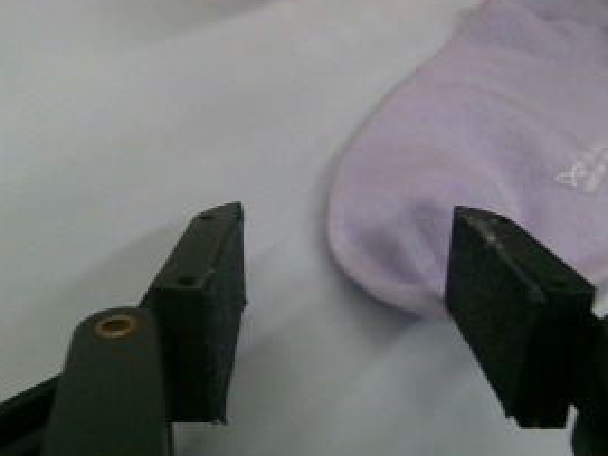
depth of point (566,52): 18.3 cm.
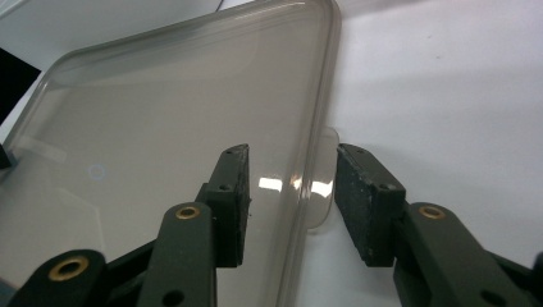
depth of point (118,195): 18.4 cm.
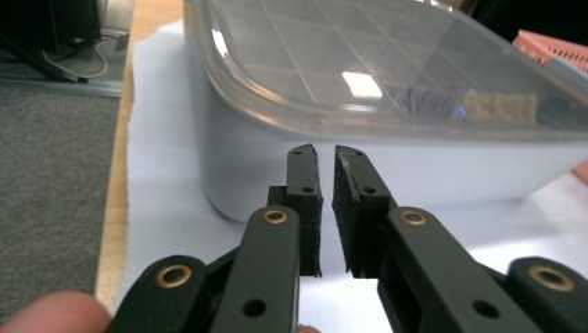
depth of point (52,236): 75.0 cm.
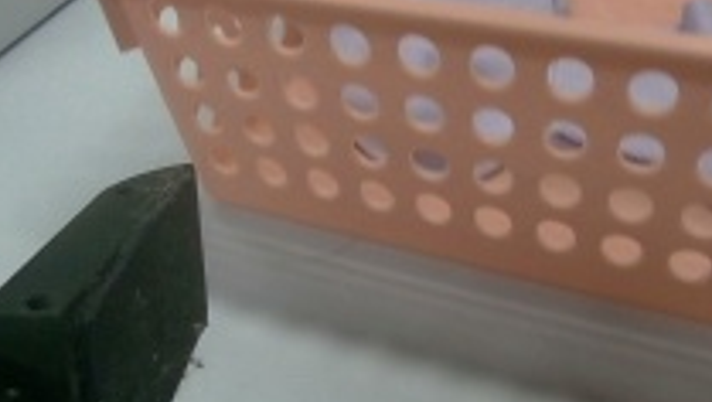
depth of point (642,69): 12.5 cm.
